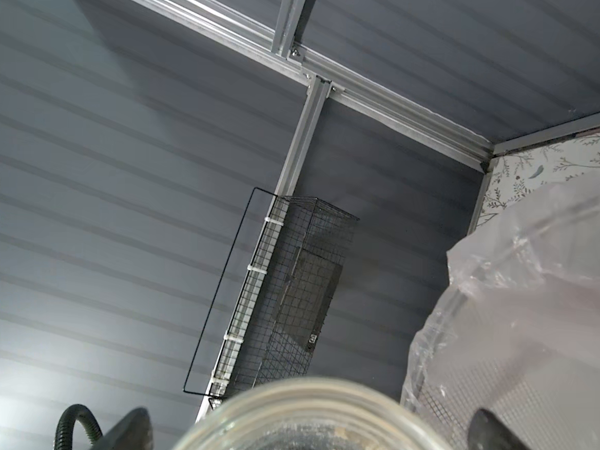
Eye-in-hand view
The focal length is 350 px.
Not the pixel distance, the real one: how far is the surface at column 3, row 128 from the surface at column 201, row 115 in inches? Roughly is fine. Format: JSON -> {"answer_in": 12}
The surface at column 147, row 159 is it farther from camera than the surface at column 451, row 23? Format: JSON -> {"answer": true}
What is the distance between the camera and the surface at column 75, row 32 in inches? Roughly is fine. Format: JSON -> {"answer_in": 24}
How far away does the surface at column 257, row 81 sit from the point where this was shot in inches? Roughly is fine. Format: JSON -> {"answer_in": 26}
